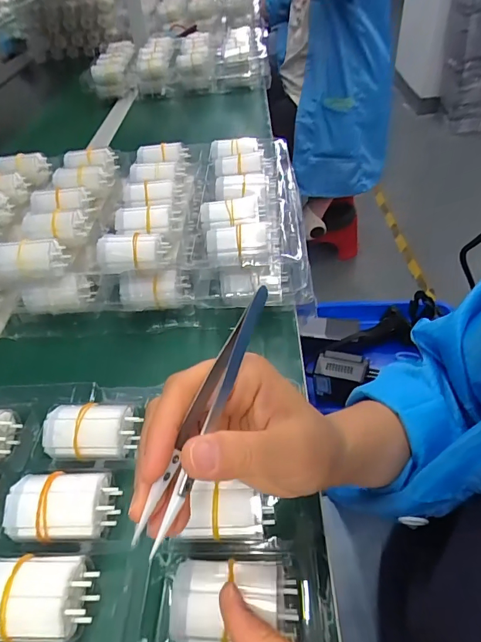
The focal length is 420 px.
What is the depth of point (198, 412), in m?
0.193
